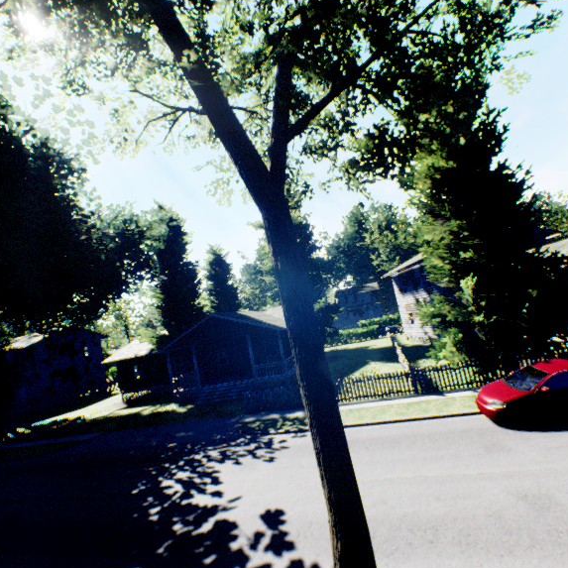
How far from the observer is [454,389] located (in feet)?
50.9

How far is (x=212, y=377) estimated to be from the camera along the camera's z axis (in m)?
30.8

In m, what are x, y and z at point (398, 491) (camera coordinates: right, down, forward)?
(2.99, 5.40, 8.20)

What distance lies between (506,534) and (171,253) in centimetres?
3446

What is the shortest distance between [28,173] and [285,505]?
26.0 metres

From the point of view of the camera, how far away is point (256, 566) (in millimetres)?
6533

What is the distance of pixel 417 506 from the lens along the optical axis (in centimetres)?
747

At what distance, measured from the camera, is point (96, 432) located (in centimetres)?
2096

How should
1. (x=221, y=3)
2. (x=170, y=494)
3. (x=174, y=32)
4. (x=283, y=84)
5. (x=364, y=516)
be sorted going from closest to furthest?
(x=364, y=516) < (x=174, y=32) < (x=283, y=84) < (x=221, y=3) < (x=170, y=494)

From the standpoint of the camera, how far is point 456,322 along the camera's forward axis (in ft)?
53.1

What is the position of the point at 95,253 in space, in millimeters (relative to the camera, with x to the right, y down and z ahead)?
(-18954, -3051, 31745)

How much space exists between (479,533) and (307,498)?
413 cm

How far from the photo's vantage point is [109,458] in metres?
15.3

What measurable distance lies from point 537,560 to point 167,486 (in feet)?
34.3

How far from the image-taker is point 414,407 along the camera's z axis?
13929 mm

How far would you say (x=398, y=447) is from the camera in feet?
35.0

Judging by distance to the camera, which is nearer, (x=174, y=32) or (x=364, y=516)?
(x=364, y=516)

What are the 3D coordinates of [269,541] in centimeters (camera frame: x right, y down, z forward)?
(-34, 594, 721)

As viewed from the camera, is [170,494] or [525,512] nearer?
[525,512]

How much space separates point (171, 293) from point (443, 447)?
1141 inches

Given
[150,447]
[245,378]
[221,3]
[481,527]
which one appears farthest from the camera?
[245,378]

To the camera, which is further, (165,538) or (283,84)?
(165,538)

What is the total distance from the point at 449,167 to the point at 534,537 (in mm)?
13611
